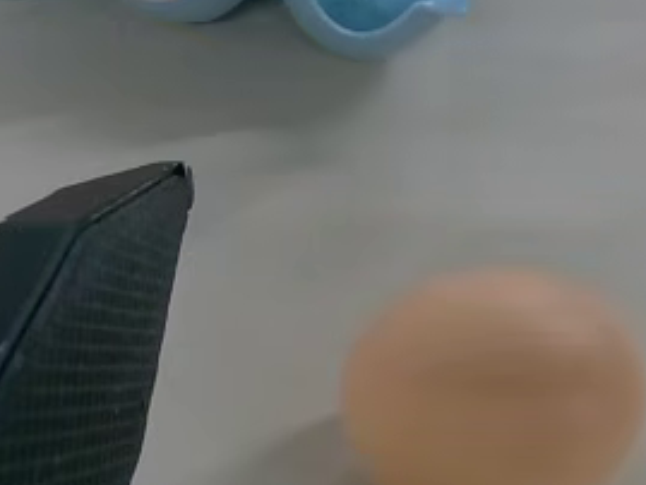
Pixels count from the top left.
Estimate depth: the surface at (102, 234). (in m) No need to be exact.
0.08 m

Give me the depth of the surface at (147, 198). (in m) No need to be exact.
0.09 m

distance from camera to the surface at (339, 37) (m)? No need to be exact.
0.22 m

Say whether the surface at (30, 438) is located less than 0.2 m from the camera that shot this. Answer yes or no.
yes

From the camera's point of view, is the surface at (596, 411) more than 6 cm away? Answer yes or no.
yes

